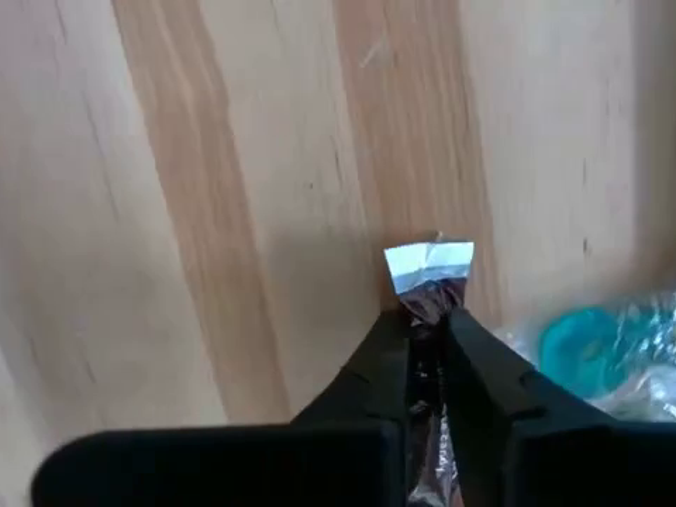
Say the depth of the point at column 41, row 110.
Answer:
roughly 9.5 centimeters
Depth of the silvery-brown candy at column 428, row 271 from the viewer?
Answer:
roughly 10.0 centimeters
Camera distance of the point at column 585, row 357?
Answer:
roughly 11.2 centimeters
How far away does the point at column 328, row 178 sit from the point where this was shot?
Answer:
roughly 10.1 centimeters
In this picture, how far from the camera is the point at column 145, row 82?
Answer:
roughly 9.4 centimeters
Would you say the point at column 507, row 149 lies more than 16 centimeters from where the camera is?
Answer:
no
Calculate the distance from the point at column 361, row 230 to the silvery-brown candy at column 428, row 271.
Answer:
roughly 1.8 centimeters
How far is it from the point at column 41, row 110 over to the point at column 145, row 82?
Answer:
roughly 2.1 centimeters
